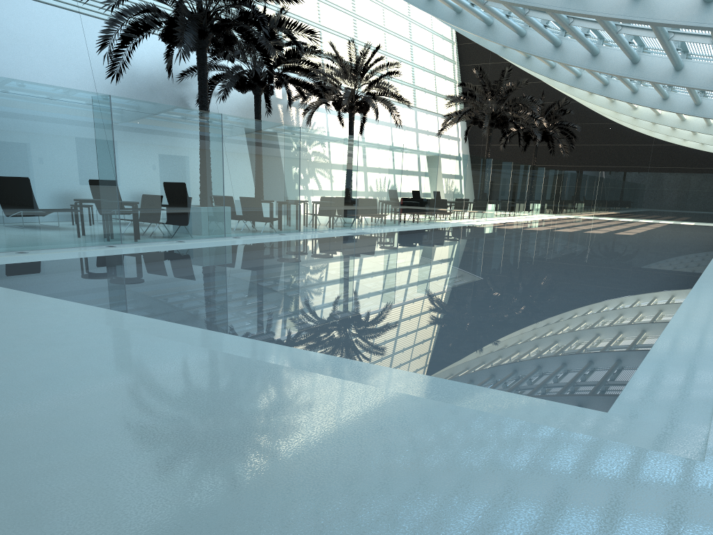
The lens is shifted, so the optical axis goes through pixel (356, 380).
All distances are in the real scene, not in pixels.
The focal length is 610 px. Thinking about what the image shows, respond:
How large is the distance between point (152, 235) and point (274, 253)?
2723 mm

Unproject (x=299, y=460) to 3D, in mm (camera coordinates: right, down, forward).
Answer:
(-268, 379, 2871)

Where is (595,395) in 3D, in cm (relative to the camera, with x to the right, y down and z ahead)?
(162, 10, 412)

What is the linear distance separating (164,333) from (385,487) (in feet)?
10.7

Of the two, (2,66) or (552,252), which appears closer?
(552,252)

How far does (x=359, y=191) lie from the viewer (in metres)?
18.5

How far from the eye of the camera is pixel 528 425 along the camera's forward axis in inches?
135

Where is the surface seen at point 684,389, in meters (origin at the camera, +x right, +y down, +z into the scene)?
(2.30, 0.06, 4.26)

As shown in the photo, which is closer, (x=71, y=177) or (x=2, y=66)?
(x=71, y=177)

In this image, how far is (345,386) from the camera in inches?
156

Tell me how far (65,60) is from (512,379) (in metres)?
18.1

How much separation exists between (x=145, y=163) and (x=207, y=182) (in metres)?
1.68

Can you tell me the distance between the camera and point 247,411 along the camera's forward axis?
346 centimetres

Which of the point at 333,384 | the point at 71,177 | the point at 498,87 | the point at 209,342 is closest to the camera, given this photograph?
the point at 333,384

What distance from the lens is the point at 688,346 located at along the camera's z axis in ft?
18.1

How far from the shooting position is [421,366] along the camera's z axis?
4628mm

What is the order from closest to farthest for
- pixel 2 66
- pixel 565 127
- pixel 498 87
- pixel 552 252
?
pixel 552 252 < pixel 2 66 < pixel 498 87 < pixel 565 127

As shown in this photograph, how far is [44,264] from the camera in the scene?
9106 millimetres

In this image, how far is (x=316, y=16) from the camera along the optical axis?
27.1 metres

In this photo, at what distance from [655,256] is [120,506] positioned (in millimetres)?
14656

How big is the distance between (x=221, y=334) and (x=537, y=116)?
2833 centimetres

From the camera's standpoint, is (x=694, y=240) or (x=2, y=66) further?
(x=694, y=240)

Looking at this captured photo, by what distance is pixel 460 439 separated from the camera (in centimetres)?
318
